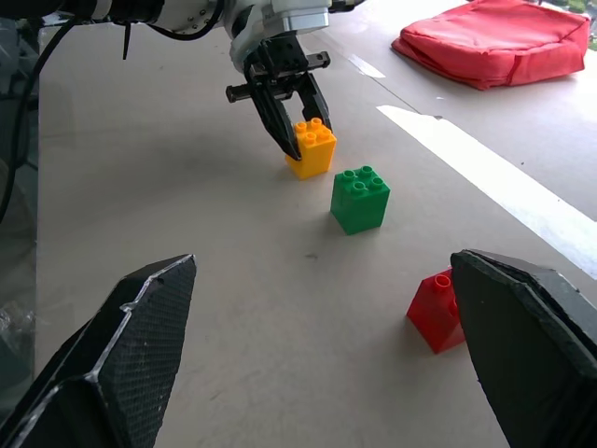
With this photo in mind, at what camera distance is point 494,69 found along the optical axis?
0.427 m

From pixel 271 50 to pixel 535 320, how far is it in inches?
11.49

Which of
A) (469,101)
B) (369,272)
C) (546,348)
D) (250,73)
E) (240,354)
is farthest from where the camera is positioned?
(469,101)

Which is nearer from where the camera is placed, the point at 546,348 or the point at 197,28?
the point at 546,348

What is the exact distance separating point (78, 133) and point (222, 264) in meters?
0.238

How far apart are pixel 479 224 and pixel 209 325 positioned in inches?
8.55

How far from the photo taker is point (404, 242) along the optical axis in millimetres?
273

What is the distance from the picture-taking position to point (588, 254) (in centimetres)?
26.8

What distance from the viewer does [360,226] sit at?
0.906 feet

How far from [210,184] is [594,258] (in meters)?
0.303

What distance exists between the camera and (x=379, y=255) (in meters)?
0.264

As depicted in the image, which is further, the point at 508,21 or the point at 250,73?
the point at 508,21

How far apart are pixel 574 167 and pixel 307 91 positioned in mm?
260

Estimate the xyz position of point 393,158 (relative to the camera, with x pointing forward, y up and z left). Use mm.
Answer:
(346, 63, -93)

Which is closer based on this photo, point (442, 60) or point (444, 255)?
point (444, 255)

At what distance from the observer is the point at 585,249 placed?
0.888ft

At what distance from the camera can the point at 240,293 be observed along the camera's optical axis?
24.1cm

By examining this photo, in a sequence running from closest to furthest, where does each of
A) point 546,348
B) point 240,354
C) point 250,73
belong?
point 546,348, point 240,354, point 250,73

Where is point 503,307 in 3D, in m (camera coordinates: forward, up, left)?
(0.074, -0.017, -0.042)

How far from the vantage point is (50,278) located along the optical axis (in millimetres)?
246

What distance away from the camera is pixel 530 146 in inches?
14.31

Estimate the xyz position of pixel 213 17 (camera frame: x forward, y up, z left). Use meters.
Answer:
(0.326, 0.187, 0.073)

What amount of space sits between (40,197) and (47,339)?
144 mm
